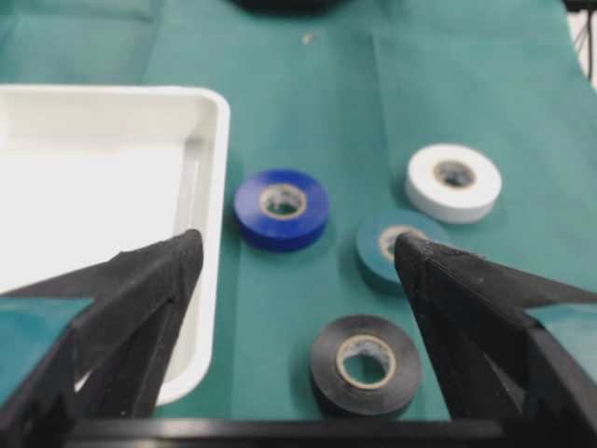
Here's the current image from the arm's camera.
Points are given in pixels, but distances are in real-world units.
Q1. Straight-line distance, the spot at pixel (521, 179) to the spot at pixel (158, 170)?
A1. 12.5 inches

Q2. Find the distance between the spot at pixel (208, 217) and the camera.
A2. 16.5 inches

Q3. Which has the larger depth value, the spot at pixel (324, 400) or the spot at pixel (25, 226)?
A3. the spot at pixel (25, 226)

Q4. Can you tell how far the spot at pixel (64, 32) is from the camera?
A4. 25.9 inches

Q5. What's the depth to the spot at pixel (158, 170)?
A5. 20.1 inches

Q6. Distance of the spot at pixel (521, 179) from the lens?
A6. 20.6 inches

